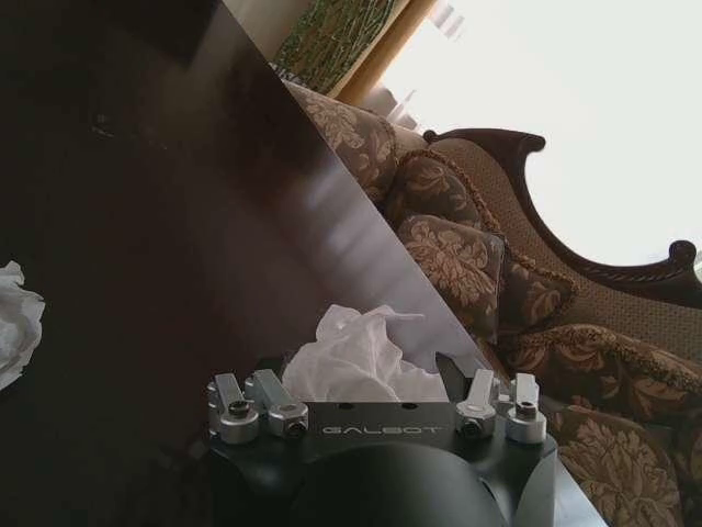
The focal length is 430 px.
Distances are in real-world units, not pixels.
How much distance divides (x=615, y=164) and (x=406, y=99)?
1.13 meters

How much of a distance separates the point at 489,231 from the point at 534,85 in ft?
3.35

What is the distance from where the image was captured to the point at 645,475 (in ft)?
3.10

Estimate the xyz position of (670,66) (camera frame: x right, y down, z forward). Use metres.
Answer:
(1.261, -0.780, 1.648)

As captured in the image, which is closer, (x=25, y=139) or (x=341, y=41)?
(x=25, y=139)

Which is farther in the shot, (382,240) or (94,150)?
(382,240)

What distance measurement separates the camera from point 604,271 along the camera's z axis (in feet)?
4.39

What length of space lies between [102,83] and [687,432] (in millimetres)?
1320

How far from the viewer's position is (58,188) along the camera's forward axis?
205 mm

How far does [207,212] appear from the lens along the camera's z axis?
26.1 centimetres

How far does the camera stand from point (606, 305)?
128.3cm

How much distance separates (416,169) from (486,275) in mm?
424

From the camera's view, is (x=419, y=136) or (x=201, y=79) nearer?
(x=201, y=79)

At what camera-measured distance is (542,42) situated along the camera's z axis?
6.279 feet

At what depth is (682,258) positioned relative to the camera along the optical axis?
123.3cm

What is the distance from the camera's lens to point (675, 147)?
1.61 m

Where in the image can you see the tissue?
[362,354]

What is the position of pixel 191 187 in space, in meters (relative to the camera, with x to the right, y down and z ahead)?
(-0.097, -0.050, 0.267)
